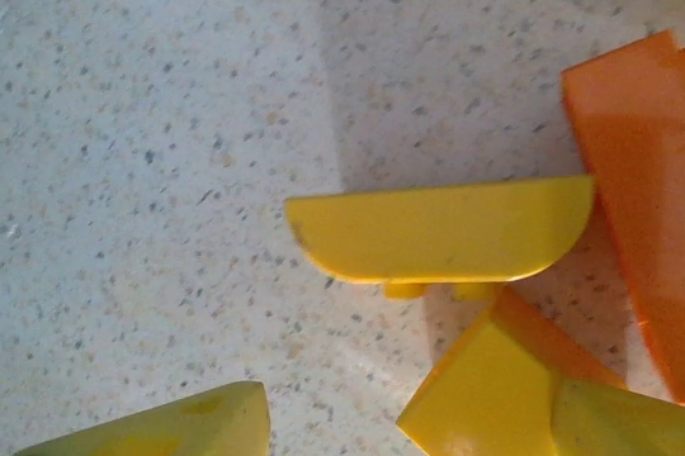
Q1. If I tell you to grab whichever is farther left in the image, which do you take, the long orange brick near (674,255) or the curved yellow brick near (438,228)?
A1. the curved yellow brick

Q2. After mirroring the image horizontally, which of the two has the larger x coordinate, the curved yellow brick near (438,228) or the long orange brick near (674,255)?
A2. the curved yellow brick

